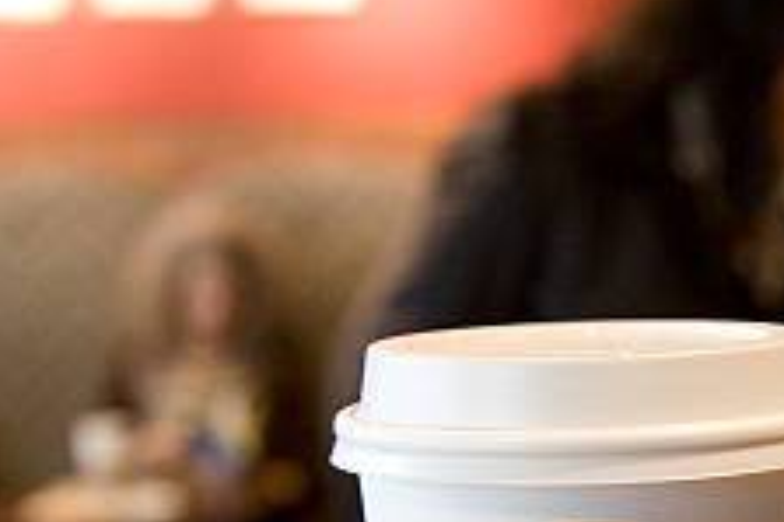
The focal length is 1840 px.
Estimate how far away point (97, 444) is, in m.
4.828
